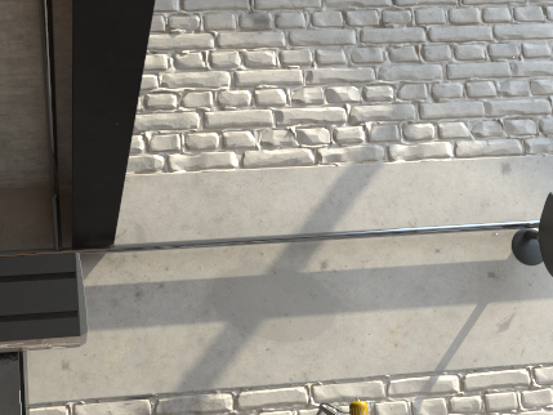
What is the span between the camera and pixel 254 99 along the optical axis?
420 centimetres

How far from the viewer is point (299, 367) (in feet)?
13.0

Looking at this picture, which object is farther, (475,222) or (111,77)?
(475,222)

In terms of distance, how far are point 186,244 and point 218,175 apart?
297 mm

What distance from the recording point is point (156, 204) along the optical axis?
4033mm

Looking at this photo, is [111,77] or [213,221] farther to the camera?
[213,221]

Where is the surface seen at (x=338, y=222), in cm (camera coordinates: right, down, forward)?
(22, 5, 413)

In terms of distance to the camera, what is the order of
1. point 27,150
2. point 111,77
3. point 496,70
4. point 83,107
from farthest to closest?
point 496,70
point 27,150
point 83,107
point 111,77

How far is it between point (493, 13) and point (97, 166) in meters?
2.05

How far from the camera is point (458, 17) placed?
14.5 feet

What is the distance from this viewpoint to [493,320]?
415cm

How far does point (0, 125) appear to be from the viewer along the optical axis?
10.8 ft

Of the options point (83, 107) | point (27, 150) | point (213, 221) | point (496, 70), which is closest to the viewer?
point (83, 107)

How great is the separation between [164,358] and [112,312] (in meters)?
0.24

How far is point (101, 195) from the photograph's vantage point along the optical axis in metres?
3.31

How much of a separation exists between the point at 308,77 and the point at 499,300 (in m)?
1.08

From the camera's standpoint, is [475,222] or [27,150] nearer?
[27,150]

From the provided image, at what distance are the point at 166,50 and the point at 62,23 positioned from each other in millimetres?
1560

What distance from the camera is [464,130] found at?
4312 millimetres

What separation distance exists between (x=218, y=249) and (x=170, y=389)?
522mm

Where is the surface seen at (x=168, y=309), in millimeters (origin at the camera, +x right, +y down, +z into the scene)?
(-376, 356, 3946)

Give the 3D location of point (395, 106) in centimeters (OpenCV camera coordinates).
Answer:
(44, -38, 428)

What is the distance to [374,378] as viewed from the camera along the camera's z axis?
4.02 m
